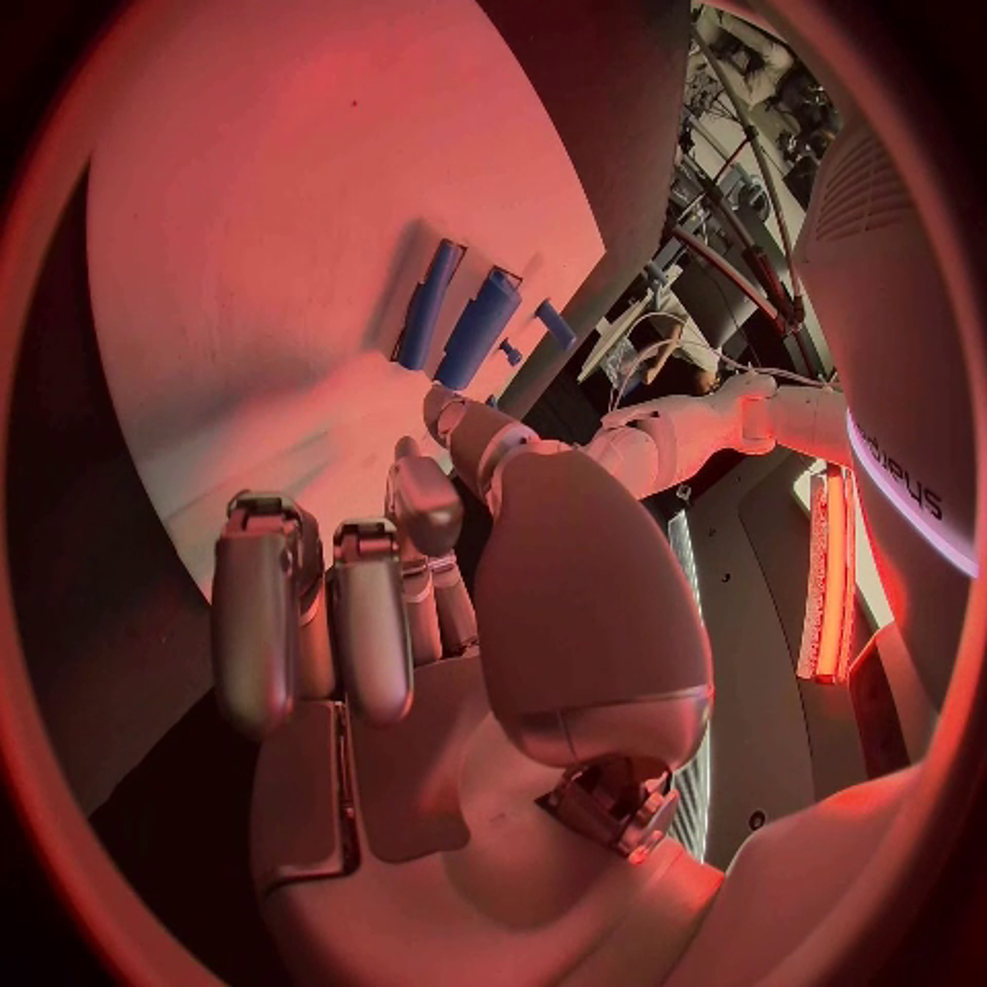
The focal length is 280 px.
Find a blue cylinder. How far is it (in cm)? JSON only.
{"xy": [498, 299], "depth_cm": 12.7}
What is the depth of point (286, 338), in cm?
8.1
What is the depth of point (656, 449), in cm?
33.7
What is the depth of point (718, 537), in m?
2.088
